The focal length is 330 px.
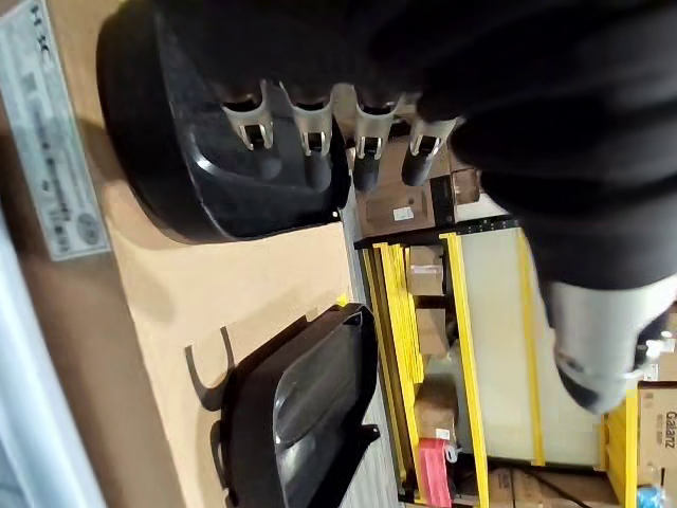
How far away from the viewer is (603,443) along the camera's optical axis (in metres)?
1.92

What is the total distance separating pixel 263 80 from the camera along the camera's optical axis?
8.7 centimetres

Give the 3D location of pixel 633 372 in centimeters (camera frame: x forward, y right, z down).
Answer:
(13.8, 12.1, 4.1)

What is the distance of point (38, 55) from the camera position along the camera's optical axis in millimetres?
166

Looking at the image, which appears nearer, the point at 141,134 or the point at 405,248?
the point at 141,134

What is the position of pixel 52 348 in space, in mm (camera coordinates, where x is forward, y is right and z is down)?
(208, -185, 47)

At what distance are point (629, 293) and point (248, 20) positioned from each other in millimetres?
136

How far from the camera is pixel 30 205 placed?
0.19 m

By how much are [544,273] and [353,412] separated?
48.3 cm

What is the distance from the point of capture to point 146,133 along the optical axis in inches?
7.15

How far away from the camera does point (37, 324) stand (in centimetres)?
20.4

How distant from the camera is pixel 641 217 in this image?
0.302 feet

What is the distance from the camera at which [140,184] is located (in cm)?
19.6

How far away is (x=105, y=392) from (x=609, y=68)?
27.7cm

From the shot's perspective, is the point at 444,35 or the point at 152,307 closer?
the point at 444,35

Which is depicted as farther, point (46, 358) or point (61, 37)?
point (46, 358)

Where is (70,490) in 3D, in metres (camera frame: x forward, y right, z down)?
(0.208, -0.176, 0.138)

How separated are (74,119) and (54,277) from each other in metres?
0.09

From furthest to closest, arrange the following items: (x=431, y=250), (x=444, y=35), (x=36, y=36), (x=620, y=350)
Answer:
(x=431, y=250) > (x=36, y=36) > (x=620, y=350) > (x=444, y=35)

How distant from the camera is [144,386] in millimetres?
202

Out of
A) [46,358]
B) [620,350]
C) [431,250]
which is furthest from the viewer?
[431,250]

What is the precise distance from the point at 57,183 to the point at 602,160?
24.6 cm

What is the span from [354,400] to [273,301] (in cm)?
29.3
